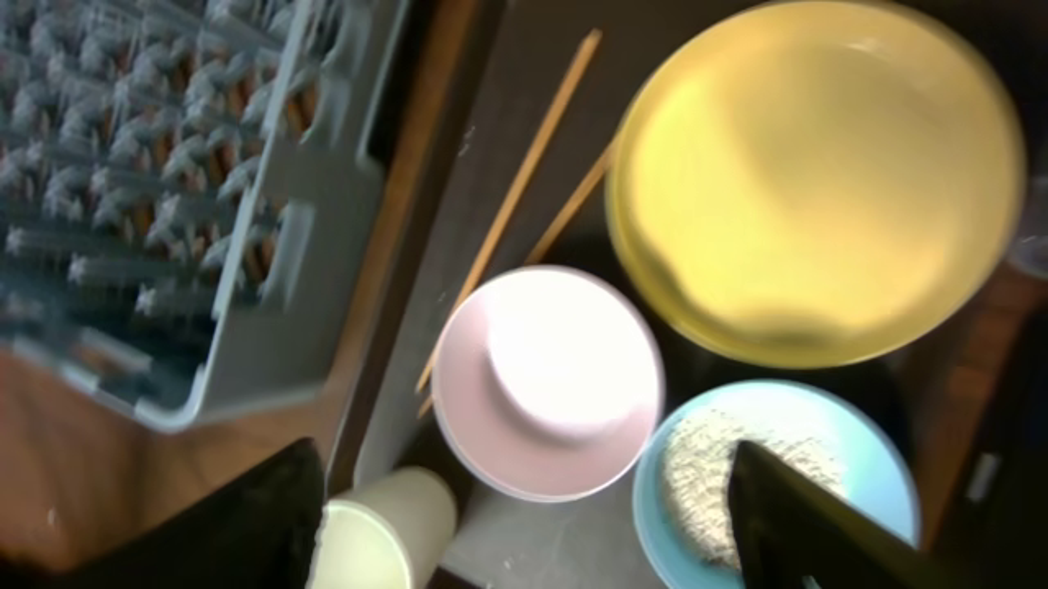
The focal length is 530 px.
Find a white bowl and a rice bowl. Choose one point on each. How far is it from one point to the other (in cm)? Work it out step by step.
White bowl: pixel (549, 378), depth ≈ 31.8 cm
Rice bowl: pixel (701, 478), depth ≈ 28.2 cm
Difference across the image ≈ 9.2 cm
Depth difference = 31.8 − 28.2 = 3.6 cm
Straight-line distance = √(difference across the image² + depth difference²) = √(9.2² + 3.6²) = 9.9 cm
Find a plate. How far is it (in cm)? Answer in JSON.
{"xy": [811, 174], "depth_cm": 28.0}
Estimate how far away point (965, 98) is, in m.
0.251
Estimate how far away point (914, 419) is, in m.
0.269
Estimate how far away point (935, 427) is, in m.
0.267
